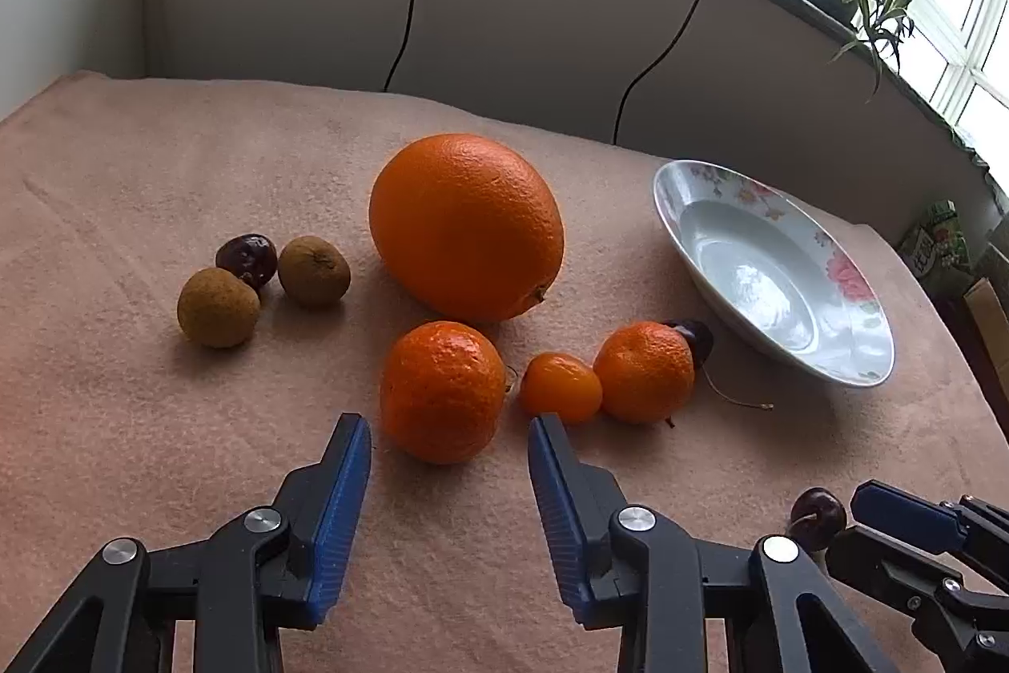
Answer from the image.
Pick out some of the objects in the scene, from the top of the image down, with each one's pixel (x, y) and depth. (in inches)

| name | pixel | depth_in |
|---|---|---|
| large orange fruit | [464, 223] | 6.1 |
| white floral plate | [769, 271] | 10.4 |
| brown longan fruit | [312, 272] | 6.6 |
| brown longan fruit | [215, 308] | 5.7 |
| large orange fruit | [645, 370] | 6.1 |
| large orange fruit | [443, 384] | 5.0 |
| large orange fruit | [560, 384] | 6.1 |

